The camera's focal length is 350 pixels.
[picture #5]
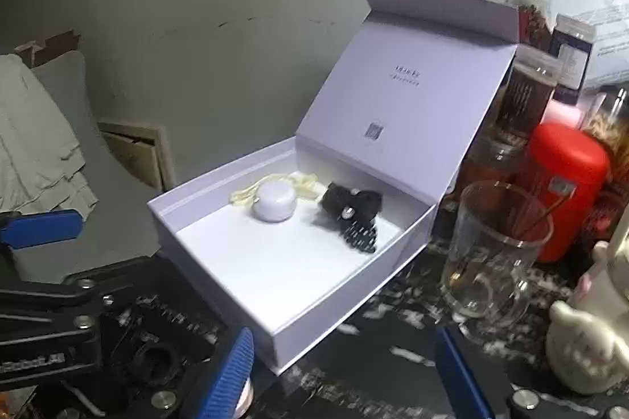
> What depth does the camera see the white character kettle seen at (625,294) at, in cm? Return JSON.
{"answer_cm": 19.5}
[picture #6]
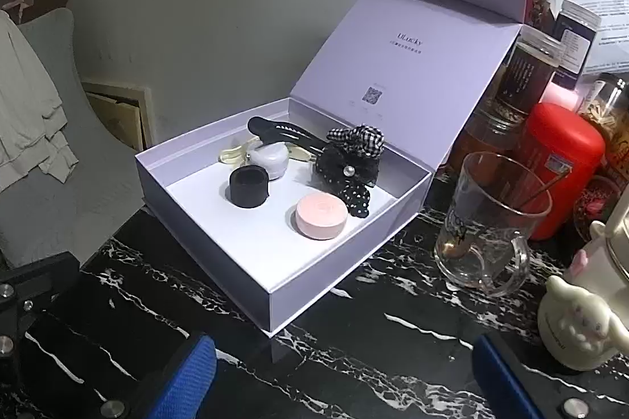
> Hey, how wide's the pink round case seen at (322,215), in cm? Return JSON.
{"answer_cm": 5.3}
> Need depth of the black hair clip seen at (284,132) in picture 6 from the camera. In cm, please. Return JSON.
{"answer_cm": 39.0}
